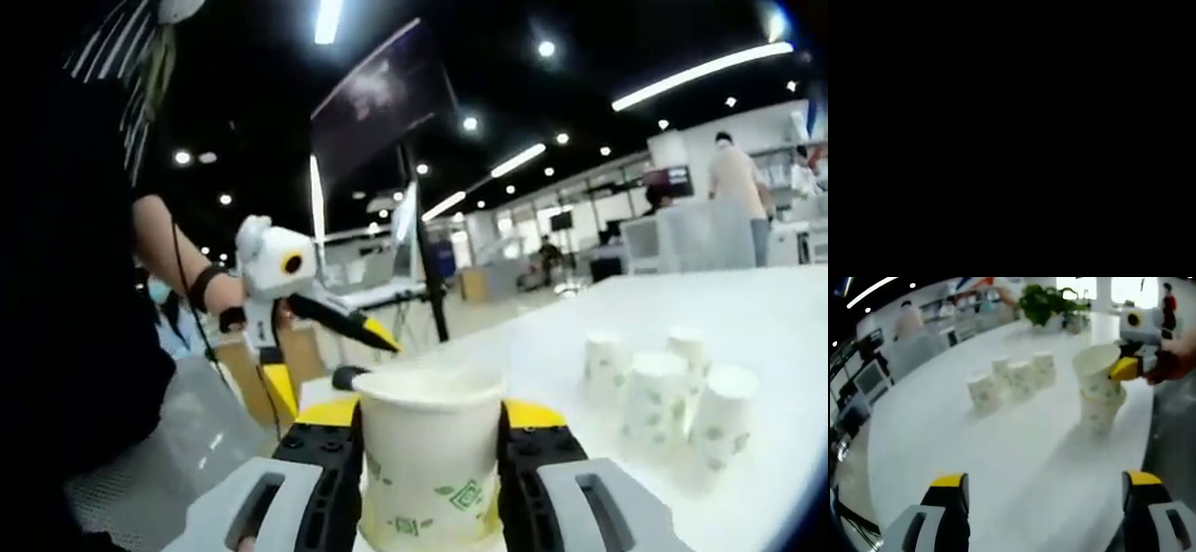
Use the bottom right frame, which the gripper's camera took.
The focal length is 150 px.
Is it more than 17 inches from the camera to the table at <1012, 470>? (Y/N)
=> N.
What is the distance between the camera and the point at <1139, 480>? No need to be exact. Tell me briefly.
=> Approximately 3 inches.
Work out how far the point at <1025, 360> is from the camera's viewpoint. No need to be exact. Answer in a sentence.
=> It's about 21 inches away.
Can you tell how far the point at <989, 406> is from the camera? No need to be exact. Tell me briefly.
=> Looks like 13 inches.
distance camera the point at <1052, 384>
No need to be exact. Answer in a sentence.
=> Its depth is about 15 inches.
